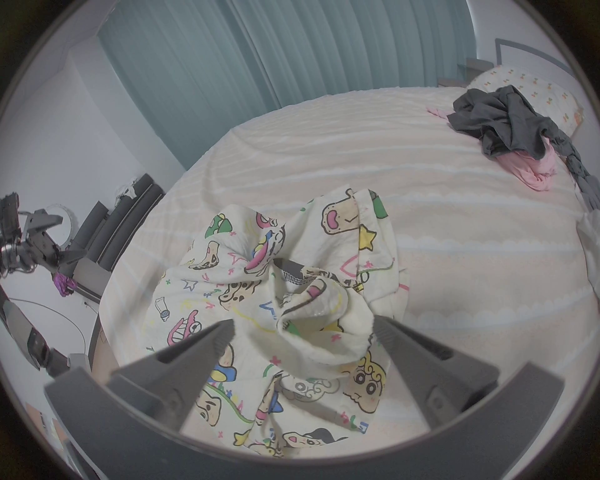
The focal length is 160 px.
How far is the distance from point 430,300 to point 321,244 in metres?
0.114

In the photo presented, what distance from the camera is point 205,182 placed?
464mm

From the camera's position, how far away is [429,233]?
0.151 metres

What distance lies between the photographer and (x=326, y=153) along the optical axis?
31.8cm

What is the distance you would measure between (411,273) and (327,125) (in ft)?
1.578

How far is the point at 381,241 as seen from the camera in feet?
0.370

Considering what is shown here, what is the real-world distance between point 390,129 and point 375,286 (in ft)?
1.293

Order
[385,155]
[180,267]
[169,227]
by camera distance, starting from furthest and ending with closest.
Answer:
[169,227]
[385,155]
[180,267]

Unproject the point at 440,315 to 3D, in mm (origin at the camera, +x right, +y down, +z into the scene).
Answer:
(125, 66, 106)

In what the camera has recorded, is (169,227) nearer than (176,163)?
Yes

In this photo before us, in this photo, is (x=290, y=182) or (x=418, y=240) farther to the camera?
(x=290, y=182)

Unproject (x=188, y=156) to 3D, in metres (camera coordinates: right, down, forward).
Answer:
(-1.459, -1.094, 1.713)

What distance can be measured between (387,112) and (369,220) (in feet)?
1.697

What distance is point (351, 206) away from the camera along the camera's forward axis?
0.383 feet

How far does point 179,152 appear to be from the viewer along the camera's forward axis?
1661 millimetres

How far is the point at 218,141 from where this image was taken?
2.976ft

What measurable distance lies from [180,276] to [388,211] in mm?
277

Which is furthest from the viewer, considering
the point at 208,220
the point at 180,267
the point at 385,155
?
the point at 208,220

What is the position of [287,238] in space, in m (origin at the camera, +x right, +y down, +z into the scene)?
(-0.009, -0.001, 0.122)

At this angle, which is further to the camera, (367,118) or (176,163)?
(176,163)

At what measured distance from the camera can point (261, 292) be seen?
0.462ft

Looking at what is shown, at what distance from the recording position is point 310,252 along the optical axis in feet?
0.408

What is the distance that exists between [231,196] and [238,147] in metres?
0.374
